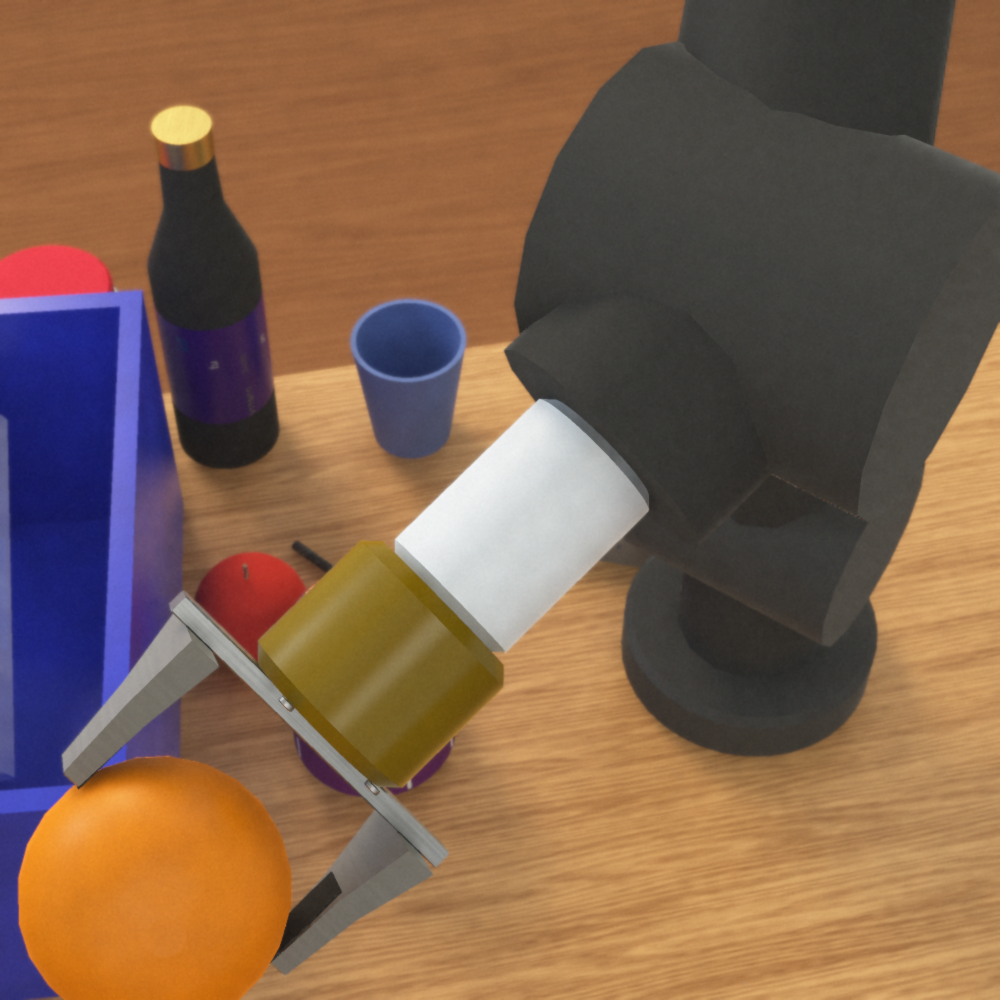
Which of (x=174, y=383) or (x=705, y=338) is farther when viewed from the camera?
(x=174, y=383)

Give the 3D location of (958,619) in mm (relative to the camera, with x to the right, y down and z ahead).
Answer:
(253, 66, 1032)

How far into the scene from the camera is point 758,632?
3.060 feet

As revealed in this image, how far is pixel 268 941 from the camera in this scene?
0.502 meters

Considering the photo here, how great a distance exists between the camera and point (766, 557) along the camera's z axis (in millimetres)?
868

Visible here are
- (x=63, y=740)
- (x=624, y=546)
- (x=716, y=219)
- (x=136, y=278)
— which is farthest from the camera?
(x=136, y=278)

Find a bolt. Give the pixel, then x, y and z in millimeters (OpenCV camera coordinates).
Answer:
(312,556), at (-105, 32, 1048)

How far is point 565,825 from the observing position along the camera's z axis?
0.948m

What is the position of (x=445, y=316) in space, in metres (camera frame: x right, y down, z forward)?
(-0.031, -0.106, 1.075)

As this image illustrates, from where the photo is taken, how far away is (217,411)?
1.059m

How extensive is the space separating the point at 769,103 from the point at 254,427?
0.613 m

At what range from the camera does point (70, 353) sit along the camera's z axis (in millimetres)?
965

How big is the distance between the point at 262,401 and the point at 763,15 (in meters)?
0.597

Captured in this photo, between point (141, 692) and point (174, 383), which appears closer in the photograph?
point (141, 692)

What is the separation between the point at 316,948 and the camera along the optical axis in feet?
1.719

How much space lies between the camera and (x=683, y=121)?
19.90 inches

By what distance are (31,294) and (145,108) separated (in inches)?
67.45

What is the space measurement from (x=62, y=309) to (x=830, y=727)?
17.62 inches
